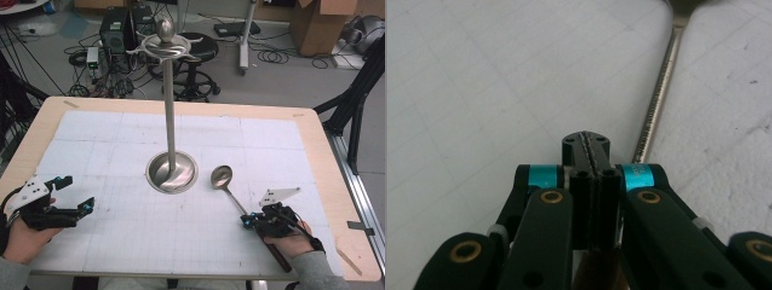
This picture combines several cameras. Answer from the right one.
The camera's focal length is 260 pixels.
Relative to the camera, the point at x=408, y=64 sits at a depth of 0.148 m.
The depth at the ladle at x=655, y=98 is 0.125 m.
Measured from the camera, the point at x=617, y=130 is 0.120 m away.
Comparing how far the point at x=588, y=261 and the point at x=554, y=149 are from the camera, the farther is the point at x=554, y=149.
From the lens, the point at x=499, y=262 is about 0.057 m away.
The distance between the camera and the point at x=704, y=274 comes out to 0.049 m.
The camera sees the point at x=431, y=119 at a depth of 0.130 m.
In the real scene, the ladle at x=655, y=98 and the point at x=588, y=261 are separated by 0.079 m, point to point.
